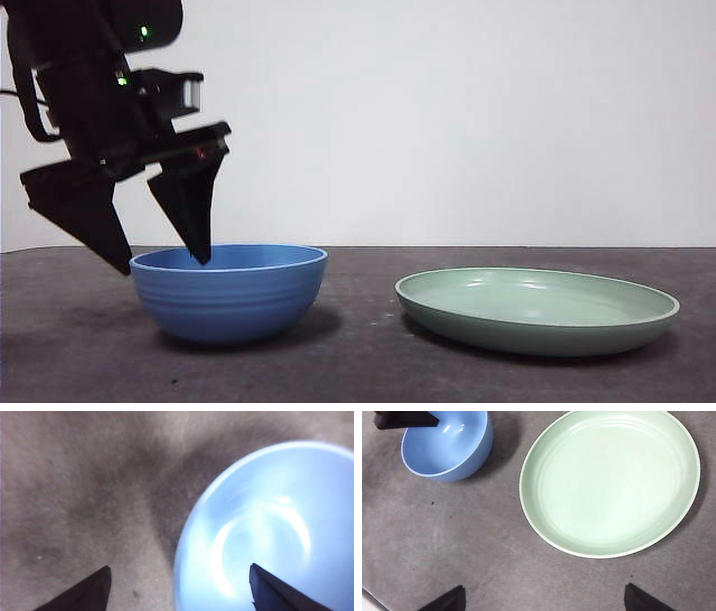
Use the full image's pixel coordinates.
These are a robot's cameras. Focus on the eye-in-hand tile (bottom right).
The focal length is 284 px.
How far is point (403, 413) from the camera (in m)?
0.367
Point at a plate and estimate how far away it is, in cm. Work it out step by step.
Pixel: (609, 476)
Edge pixels: (520, 496), (699, 461)
Apparent span = √((699 − 520)² + (496 − 461)²) = 182 px
Real span ≈ 19.8 cm
Depth = focal length × real span / apparent span = 284 × 19.8 / 182 = 30.9 cm
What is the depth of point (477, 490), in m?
0.405
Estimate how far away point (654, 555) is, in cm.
30.1
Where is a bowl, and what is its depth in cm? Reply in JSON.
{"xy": [448, 434], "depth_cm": 43.5}
